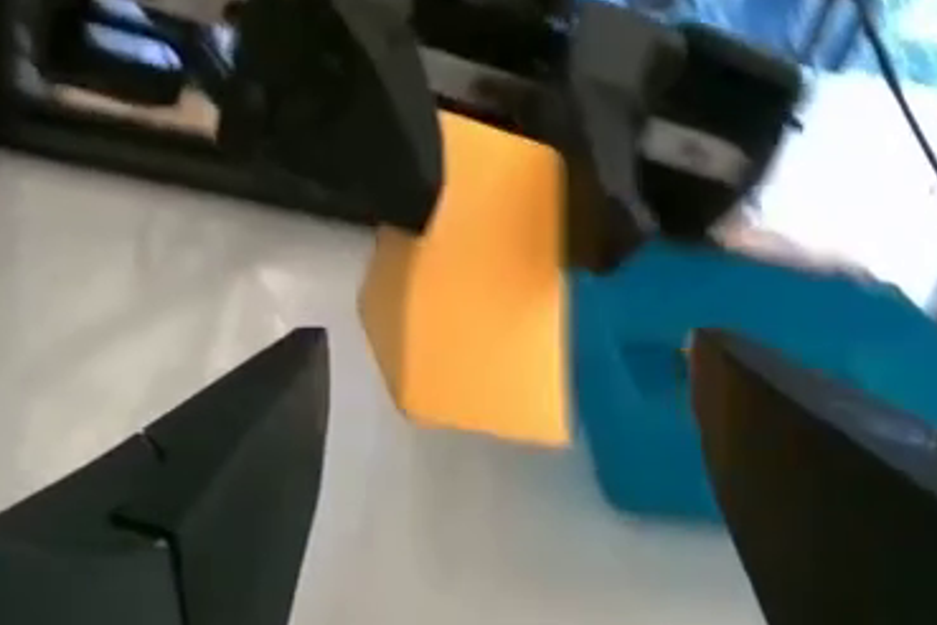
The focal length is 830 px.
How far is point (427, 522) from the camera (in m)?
0.380
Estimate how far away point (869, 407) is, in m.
0.081
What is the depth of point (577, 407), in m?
0.475
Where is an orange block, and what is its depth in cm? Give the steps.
Position in the image: (465, 290)
Edge pixels: (366, 282), (564, 278)
Apparent size = √((564 − 366)² + (282 − 278)²) = 198 px
Real size ≈ 3.2 cm
Depth = focal length × real size ÷ apparent size = 830 × 3.2 ÷ 198 = 13.4 cm
